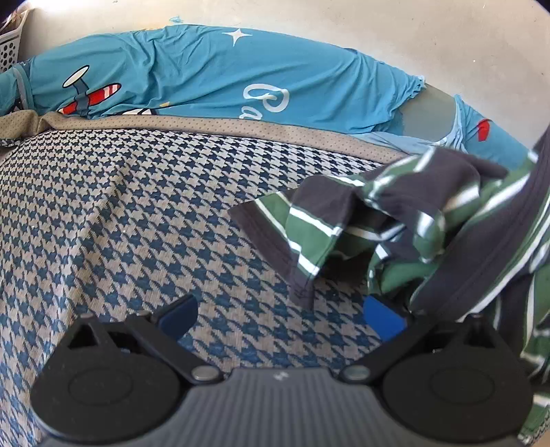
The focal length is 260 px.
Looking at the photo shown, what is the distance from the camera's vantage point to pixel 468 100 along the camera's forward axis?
43.0 cm

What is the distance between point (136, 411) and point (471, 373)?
3.27 inches

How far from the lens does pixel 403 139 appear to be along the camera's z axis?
411 millimetres

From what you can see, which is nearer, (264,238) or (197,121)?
(264,238)

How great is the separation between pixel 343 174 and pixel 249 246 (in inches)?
7.56

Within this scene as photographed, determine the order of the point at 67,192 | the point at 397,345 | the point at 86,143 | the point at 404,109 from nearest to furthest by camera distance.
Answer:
the point at 397,345 → the point at 67,192 → the point at 86,143 → the point at 404,109

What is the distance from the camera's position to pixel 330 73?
0.357m

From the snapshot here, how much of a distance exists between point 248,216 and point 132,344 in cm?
20.1

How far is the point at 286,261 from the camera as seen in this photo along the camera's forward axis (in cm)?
24.2

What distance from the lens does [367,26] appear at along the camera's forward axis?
353mm

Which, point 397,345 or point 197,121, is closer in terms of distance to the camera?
point 397,345

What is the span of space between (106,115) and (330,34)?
0.442 m

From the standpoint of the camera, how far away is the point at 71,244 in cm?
19.9

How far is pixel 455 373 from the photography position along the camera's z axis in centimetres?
4.8

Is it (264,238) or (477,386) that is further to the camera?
(264,238)

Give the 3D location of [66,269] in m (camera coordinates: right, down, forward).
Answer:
(-0.201, 0.030, 0.178)

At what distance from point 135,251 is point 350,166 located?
32.0 centimetres

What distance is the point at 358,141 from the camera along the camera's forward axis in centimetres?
40.4

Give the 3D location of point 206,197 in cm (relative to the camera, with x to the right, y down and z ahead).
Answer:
(-8.4, -4.5, 28.1)

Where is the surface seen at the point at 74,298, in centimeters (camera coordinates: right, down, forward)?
(-17.7, 5.2, 16.2)

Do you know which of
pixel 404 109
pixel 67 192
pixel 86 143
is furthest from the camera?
pixel 404 109

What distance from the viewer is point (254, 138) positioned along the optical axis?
0.390 meters

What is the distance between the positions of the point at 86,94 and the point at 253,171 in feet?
1.250
